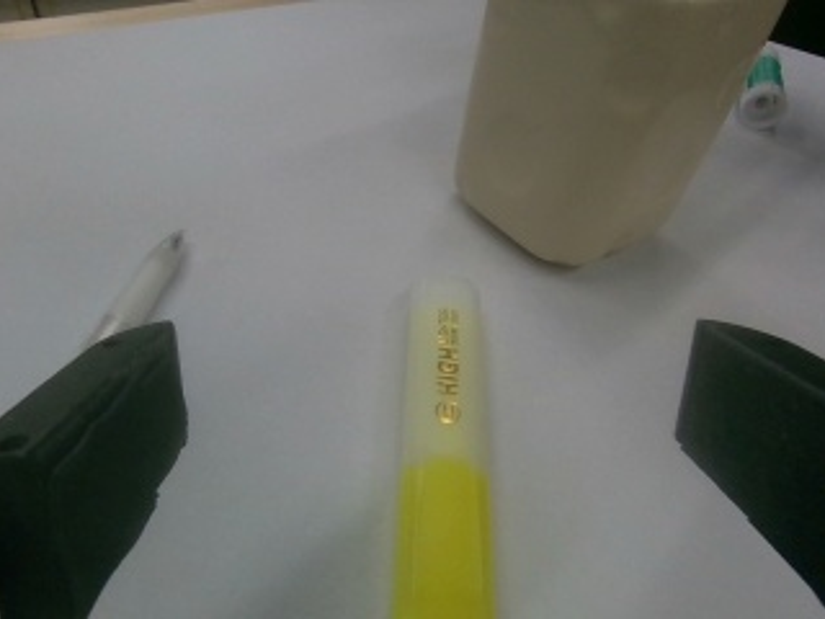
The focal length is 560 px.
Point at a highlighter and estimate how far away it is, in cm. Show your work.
Position in the image: (444, 439)
Opposite edges: (403, 451), (488, 451)
Span in pixels = 488 - 403 = 85 px
True span ≈ 2.5 cm
Distance from the camera = focal length · true span / span in pixels = 560 · 2.5 / 85 = 16.5 cm
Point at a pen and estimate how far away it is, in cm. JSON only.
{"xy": [140, 290], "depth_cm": 19.9}
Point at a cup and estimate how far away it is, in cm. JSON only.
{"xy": [607, 117], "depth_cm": 18.5}
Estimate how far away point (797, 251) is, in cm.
26.9
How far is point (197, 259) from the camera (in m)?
0.22
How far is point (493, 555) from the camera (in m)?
0.15
